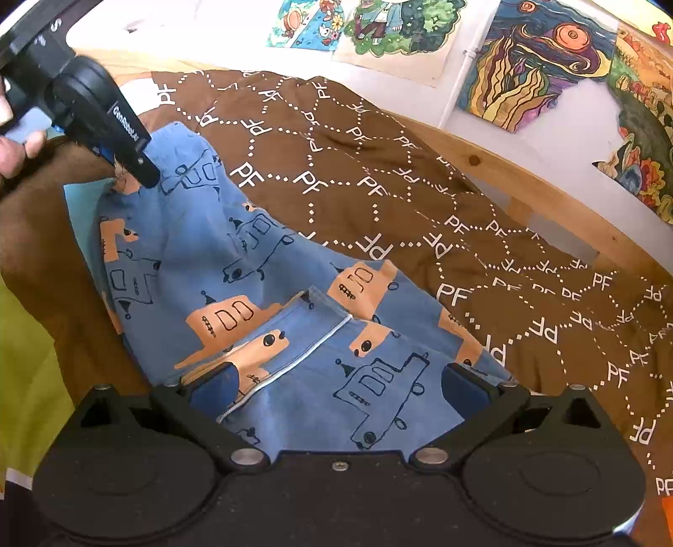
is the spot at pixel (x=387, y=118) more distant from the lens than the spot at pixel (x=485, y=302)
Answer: Yes
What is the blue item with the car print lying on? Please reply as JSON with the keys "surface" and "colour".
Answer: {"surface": "patterned fabric bedding", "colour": "brown with white letters and dots"}
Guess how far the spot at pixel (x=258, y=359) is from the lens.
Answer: I'd estimate 7.0 in.
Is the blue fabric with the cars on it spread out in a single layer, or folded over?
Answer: It is folded over on itself.
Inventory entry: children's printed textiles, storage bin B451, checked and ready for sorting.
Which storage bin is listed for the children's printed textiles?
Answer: The printed textiles are listed under storage bin B451.
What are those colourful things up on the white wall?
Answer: Illustrated pictures
